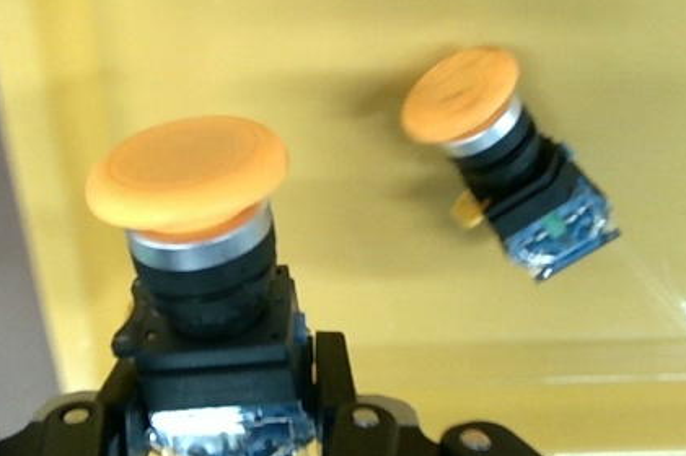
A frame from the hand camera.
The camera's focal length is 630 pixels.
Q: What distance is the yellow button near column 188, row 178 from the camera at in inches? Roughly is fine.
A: Seen from the camera, the yellow button near column 188, row 178 lies at a depth of 5 in.
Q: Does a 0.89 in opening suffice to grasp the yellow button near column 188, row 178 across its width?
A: no
